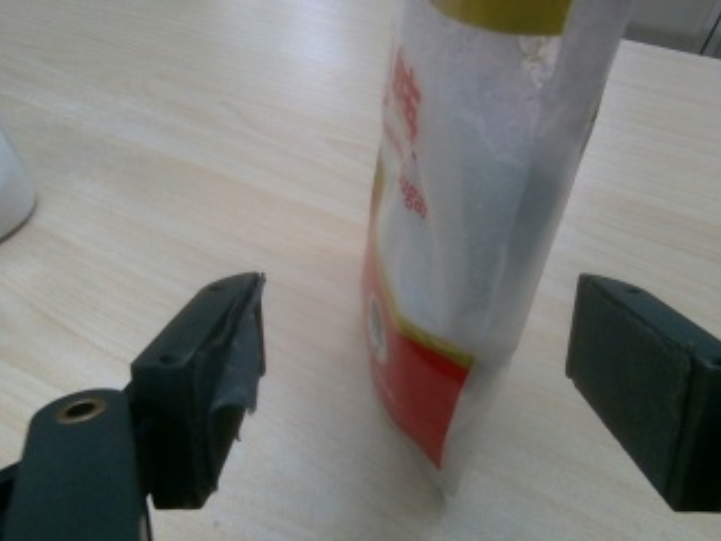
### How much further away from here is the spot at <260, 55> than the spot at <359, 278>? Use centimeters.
Something like 17.9 centimetres.

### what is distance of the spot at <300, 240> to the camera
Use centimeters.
That's 23.8 centimetres.

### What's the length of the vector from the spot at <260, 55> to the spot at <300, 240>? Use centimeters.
The distance is about 23.5 centimetres.

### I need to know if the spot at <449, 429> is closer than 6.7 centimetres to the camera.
no

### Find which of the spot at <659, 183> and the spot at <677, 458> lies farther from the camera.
The spot at <659, 183> is farther.

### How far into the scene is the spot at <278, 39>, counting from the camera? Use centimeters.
I'd say 42.9 centimetres.

